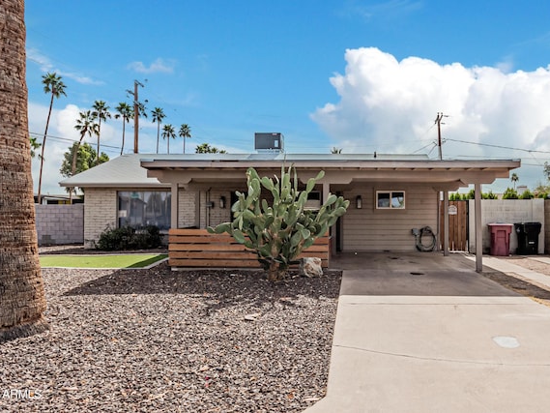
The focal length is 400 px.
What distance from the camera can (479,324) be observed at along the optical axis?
15.1ft

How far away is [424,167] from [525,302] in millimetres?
3419

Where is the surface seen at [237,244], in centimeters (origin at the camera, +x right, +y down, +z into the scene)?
(-79, 79, 836)

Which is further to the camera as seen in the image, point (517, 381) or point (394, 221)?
point (394, 221)

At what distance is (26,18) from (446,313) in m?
6.21

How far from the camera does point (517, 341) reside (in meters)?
4.00

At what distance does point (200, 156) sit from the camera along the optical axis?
15.7m

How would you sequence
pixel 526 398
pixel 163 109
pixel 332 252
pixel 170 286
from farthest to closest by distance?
pixel 163 109 > pixel 332 252 > pixel 170 286 > pixel 526 398

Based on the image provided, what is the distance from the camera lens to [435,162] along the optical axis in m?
8.13

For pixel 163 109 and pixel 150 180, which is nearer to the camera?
pixel 150 180

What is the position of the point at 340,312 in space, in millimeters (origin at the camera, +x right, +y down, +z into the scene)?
(853, 1380, 5136)

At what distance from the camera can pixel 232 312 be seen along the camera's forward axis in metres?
5.10

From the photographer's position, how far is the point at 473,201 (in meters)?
12.4

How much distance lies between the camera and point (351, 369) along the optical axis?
11.0 feet

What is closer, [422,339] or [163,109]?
[422,339]

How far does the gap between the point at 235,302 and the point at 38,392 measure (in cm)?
299

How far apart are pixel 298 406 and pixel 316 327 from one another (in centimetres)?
178

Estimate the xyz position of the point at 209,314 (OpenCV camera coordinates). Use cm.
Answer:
(-83, 137, 502)

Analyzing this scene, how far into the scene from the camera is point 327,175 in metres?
8.81

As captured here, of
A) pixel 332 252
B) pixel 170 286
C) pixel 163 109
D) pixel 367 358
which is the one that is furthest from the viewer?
pixel 163 109

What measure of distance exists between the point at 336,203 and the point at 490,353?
418 cm

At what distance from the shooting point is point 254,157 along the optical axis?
15.0 metres

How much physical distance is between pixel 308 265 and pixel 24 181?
497cm
